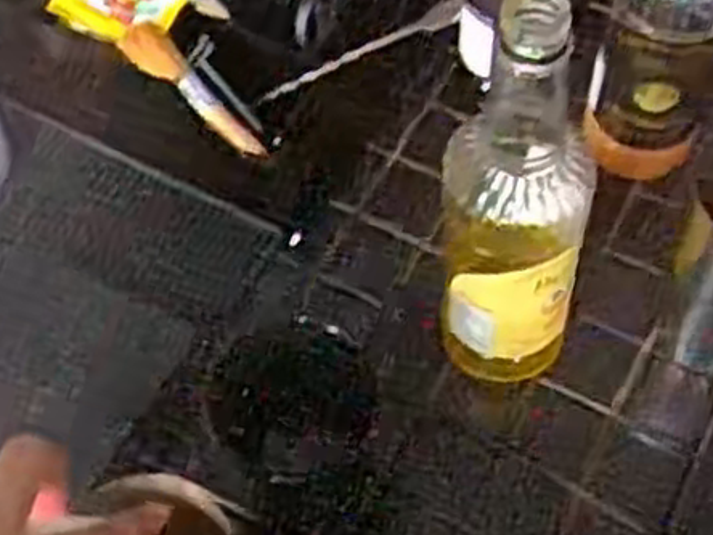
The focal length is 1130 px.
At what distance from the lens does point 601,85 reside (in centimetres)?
70.7

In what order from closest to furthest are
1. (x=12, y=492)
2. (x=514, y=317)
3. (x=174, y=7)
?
(x=12, y=492) < (x=514, y=317) < (x=174, y=7)

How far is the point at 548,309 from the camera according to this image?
602 millimetres

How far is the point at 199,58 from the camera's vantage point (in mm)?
704

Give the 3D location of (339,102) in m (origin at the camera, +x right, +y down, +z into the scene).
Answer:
(-0.010, -0.104, 0.713)

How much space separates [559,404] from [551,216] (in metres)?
0.179

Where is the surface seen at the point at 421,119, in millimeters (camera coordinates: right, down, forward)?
(41, -92, 706)

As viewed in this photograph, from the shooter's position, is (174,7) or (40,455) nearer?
(40,455)

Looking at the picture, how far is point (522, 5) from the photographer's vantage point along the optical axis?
46.3 centimetres

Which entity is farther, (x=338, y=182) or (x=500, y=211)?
(x=338, y=182)

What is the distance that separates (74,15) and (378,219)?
0.222 metres

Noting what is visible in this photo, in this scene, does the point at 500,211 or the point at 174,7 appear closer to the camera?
the point at 500,211

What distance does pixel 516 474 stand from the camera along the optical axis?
0.665m

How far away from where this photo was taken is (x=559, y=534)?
0.640m

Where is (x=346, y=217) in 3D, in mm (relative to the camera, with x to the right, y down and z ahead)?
(-6, -32, 721)

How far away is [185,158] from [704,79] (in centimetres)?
33.1

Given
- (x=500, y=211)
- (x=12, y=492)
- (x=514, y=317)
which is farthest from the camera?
(x=514, y=317)

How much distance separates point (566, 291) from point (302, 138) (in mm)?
210

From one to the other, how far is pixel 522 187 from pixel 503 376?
17.6 cm

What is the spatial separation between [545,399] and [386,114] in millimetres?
202

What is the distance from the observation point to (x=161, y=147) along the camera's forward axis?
0.755 metres

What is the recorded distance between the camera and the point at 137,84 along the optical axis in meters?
0.758

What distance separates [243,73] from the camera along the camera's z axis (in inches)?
28.15
